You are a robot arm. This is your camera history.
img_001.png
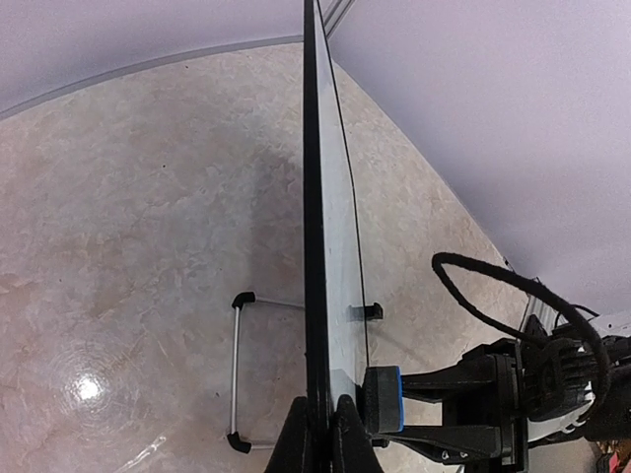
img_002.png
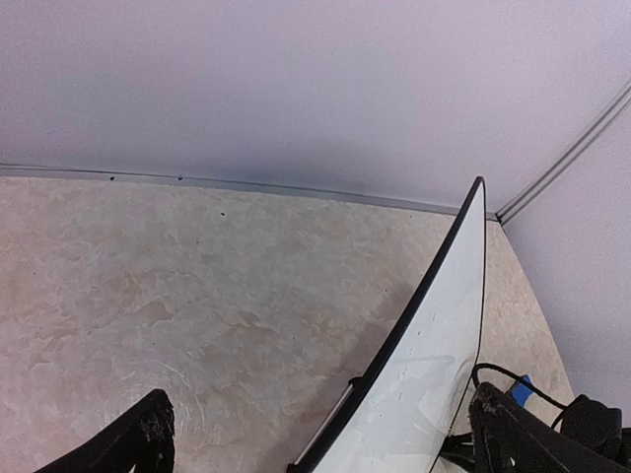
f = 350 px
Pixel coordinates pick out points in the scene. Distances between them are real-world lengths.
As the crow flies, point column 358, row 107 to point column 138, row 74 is 0.30 meters.
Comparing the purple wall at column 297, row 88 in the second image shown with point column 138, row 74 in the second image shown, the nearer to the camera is point column 138, row 74 in the second image shown.
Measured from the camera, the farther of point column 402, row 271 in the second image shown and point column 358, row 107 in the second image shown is point column 402, row 271 in the second image shown.
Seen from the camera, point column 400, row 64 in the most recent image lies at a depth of 0.42 meters.
